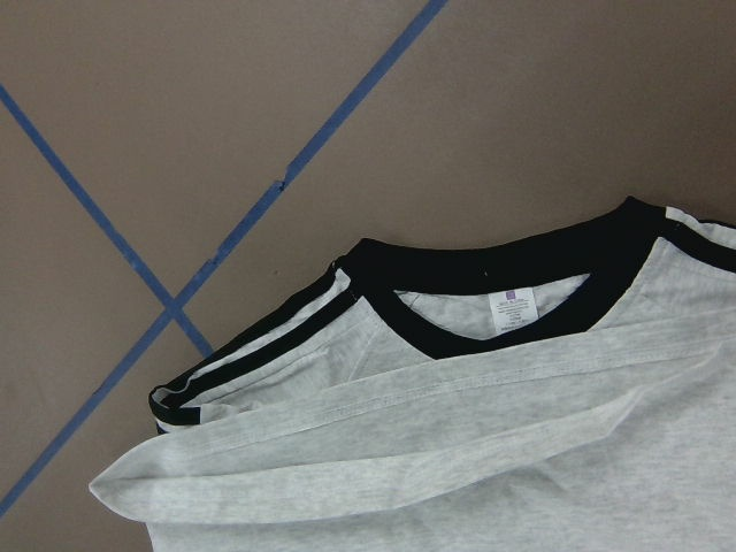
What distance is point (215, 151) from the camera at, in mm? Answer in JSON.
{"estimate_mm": 390}
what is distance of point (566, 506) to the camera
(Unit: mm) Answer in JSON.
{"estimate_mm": 303}
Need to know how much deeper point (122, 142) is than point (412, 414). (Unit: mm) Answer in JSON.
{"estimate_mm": 87}
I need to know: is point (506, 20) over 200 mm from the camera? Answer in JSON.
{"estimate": true}
